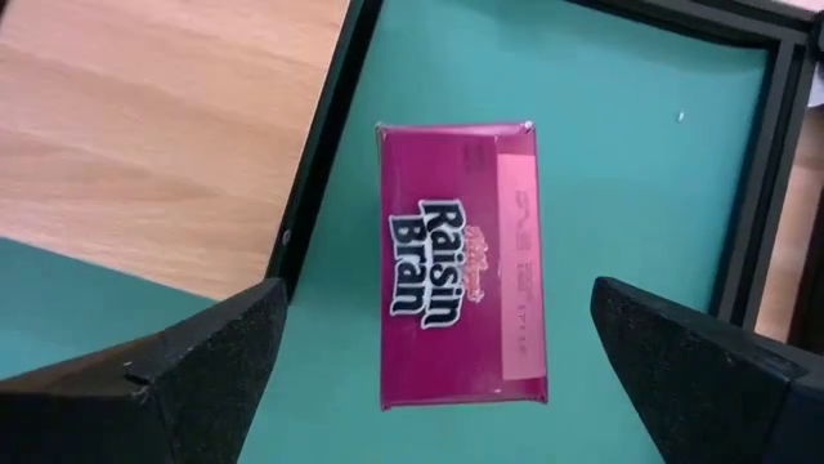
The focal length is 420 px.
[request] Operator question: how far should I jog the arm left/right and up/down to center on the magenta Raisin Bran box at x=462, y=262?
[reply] right by 0.3 cm and up by 1.3 cm
